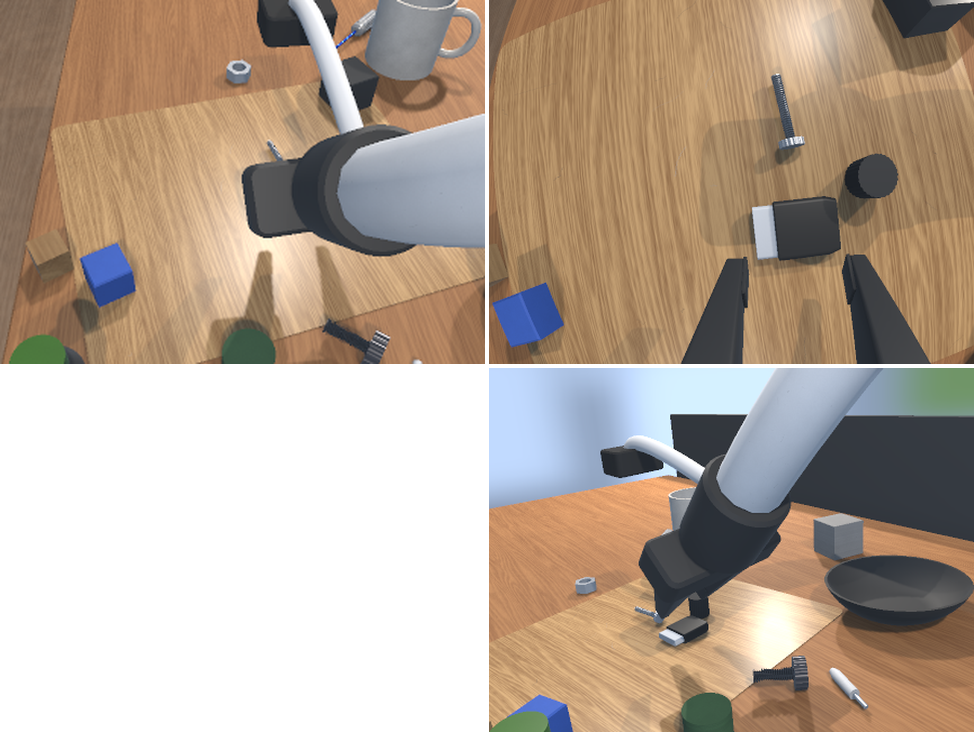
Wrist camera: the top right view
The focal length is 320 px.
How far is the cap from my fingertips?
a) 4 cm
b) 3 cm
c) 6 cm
c)
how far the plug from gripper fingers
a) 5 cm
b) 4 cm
b)
